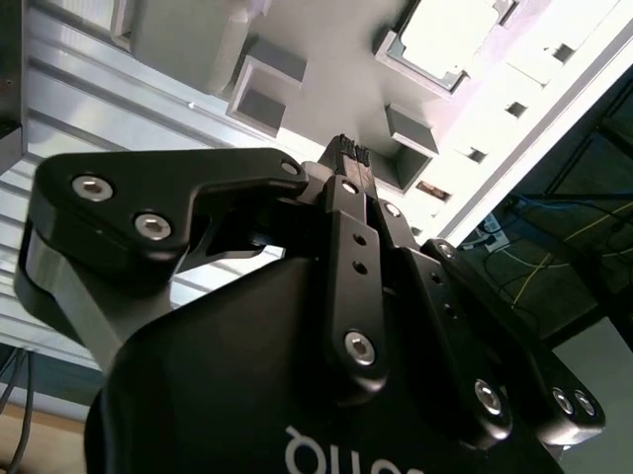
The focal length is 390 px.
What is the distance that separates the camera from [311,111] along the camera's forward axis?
26.5 centimetres

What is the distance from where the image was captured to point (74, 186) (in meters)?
0.072

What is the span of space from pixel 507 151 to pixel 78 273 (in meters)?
0.287

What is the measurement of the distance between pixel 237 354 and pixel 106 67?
0.872 ft

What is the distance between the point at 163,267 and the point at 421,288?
6.0 cm

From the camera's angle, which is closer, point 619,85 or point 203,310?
point 203,310

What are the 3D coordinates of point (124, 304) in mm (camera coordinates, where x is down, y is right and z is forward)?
(13, -35, 72)

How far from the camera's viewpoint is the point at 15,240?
1.175 feet

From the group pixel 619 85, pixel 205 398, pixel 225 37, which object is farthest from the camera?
pixel 619 85

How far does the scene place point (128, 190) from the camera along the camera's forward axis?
0.078 m

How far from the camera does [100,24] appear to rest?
242mm

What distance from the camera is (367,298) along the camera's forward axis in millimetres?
83

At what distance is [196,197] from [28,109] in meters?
0.275

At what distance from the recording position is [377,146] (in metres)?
0.280

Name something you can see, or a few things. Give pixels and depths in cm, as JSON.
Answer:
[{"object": "bright square", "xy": [450, 34], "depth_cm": 21.6}]

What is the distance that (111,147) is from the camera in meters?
0.296

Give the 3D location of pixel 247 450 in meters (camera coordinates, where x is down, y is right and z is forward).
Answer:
(0.030, -0.009, 0.054)

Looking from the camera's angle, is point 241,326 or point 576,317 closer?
point 241,326
